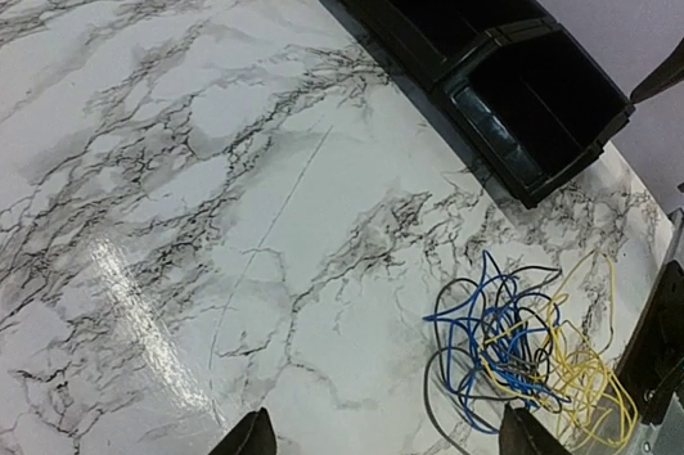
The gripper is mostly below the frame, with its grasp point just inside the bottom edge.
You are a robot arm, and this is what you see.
<question>Along the tool's pointing axis, how far past the tip is the black three-compartment bin near x=522, y=90, in mm? No need to be exact. Just the number.</question>
<answer>390</answer>
<question>In the gripper frame, how far must I translate up or down so I'm aligned with the black three-compartment bin near x=522, y=90, in mm? No need to be exact.</question>
<answer>up: 19</answer>
<question>how much do we shift the wrist sideways to center the fingers on the black three-compartment bin near x=522, y=90
Report lengths in mm. No need to be exact.</question>
<answer>right: 147</answer>
